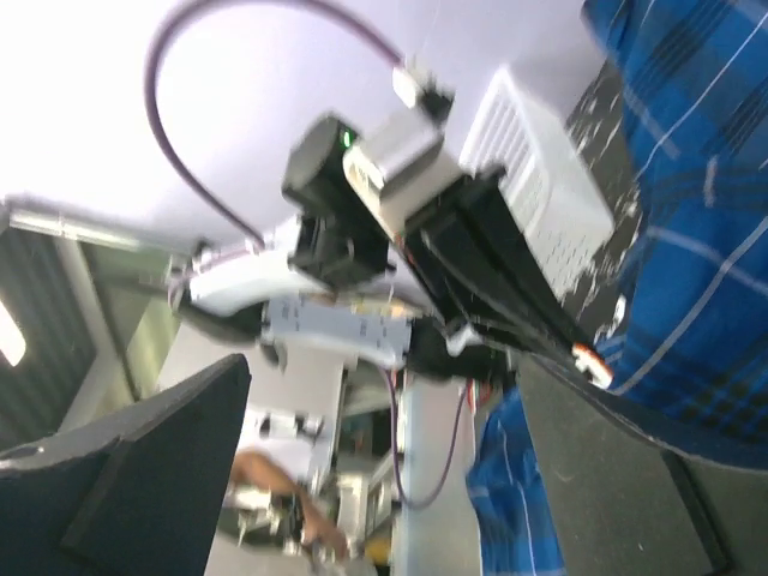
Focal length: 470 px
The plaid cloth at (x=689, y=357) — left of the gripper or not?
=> nope
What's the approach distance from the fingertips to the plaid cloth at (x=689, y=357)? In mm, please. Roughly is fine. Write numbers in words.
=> forty-nine millimetres
